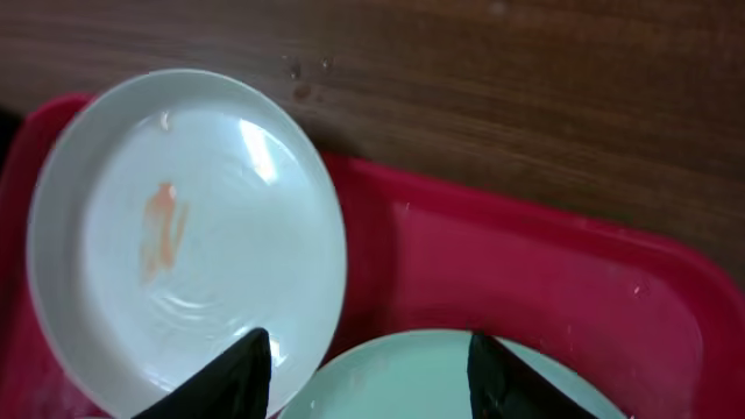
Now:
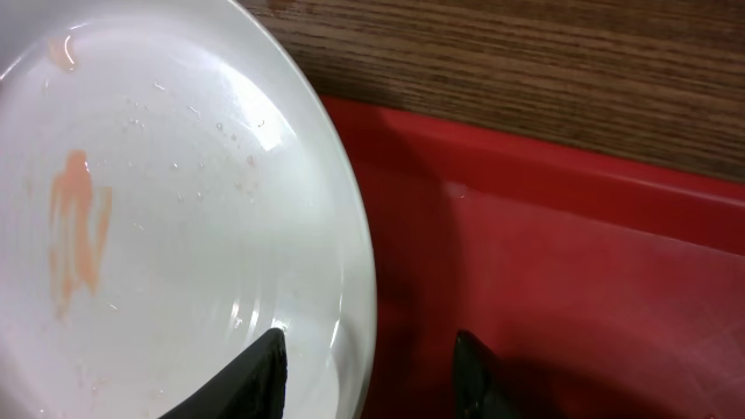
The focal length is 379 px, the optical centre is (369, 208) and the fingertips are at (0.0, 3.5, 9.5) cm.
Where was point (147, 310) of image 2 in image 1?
[207, 278]
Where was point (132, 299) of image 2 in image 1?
[197, 272]
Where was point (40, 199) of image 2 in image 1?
[140, 208]
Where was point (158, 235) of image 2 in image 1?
[218, 231]
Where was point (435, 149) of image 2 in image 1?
[385, 183]
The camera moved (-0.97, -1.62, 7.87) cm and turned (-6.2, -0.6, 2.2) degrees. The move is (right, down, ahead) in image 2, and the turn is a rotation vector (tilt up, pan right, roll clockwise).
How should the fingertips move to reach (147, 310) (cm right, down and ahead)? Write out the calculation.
Match in image 1: (207, 278)
Lens distortion: small
With the camera's turn undone = (207, 278) rotated by (6.2, 0.6, -2.2) degrees = (216, 242)
Parallax in x = 216 - 147 = 69 px
Pixels from centre = 216 - 369 = -153 px
Depth = (focal length · move right - pixels from centre · move ahead) / parallax = (379 · (-0.97) - (-153) · 7.87) / 69 = (-367.63 - (-1204.11)) / 69 = 836.48 / 69 = 12.1 cm
Right of the camera = (x - centre x) · depth / focal length = (147 - 369) · 12.1 / 379 = -7.1 cm
Down from the camera = (y - centre y) · depth / focal length = (310 - 208) · 12.1 / 379 = 3.3 cm
Offset = (right, down, depth) - fingertips = (-7.1, 3.3, 12.1) - (0.0, 3.5, 9.5) = (-7.1, -0.2, 2.6) cm
Is that point where the fingertips would close? no
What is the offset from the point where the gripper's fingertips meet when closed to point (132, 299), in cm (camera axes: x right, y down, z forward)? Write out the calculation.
Match in image 1: (197, 272)
Lens distortion: small
With the camera's turn undone = (197, 272) rotated by (6.2, 0.6, -2.2) degrees = (206, 237)
Parallax in x = 206 - 132 = 74 px
Pixels from centre = 206 - 369 = -163 px
Depth = (focal length · move right - pixels from centre · move ahead) / parallax = (379 · (-0.97) - (-163) · 7.87) / 74 = (-367.63 - (-1282.81)) / 74 = 915.18 / 74 = 12.4 cm
Right of the camera = (x - centre x) · depth / focal length = (132 - 369) · 12.4 / 379 = -7.8 cm
Down from the camera = (y - centre y) · depth / focal length = (299 - 208) · 12.4 / 379 = 3.0 cm
Offset = (right, down, depth) - fingertips = (-7.8, 3.0, 12.4) - (0.0, 3.5, 9.5) = (-7.8, -0.5, 2.9) cm
Is that point where the fingertips would close? no
